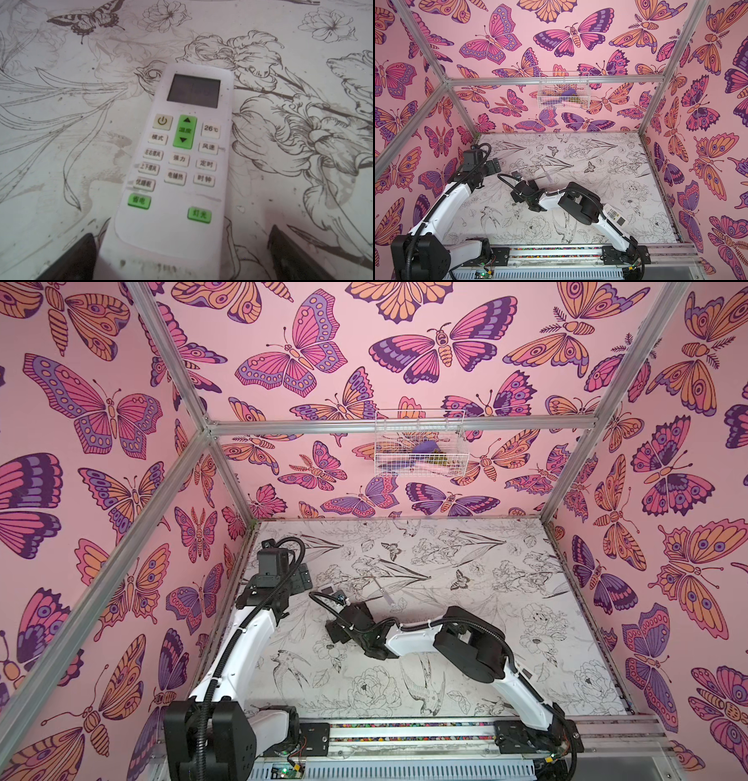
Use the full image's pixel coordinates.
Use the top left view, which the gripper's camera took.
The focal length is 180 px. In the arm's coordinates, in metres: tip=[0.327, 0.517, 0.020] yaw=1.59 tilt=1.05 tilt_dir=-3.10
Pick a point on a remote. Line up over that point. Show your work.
Remote: pixel (180, 162)
Spot straight below the gripper: (180, 243)
Error right in the image ≈ 0.001 m
Error up in the image ≈ 0.036 m
Image right, in the arm's axes = (cos(yaw), sin(yaw)) = (cos(1.59), sin(1.59)) = (-0.019, 1.000)
Image up, in the arm's axes = (-sin(yaw), cos(yaw)) = (-1.000, -0.019)
Move = error right * image right + error up * image up = 0.001 * (-0.019, 1.000) + 0.036 * (-1.000, -0.019) = (-0.036, 0.000) m
Goal = tip + move = (0.327, 0.517) + (-0.036, 0.000) = (0.291, 0.517) m
Length of the move = sqrt((-0.036)^2 + 0.000^2) = 0.036 m
Lined up before moving (within 0.02 m)? 0.036 >= 0.02, so no
